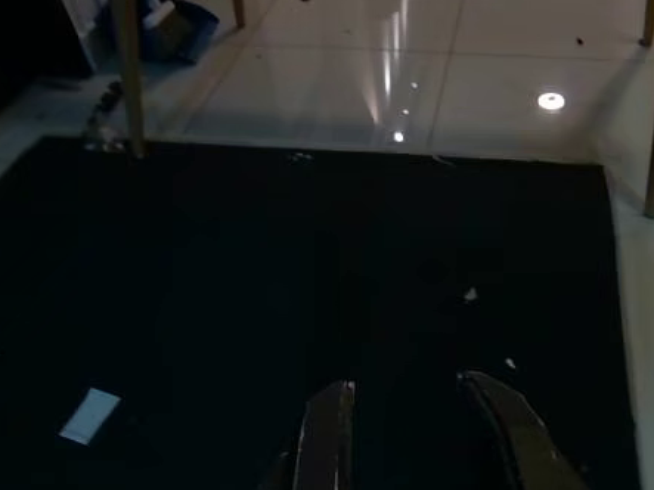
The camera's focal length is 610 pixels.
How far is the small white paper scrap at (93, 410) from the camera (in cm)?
86.7
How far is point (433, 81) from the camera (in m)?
1.415
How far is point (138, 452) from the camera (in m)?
0.860
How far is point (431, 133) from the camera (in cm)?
128.4
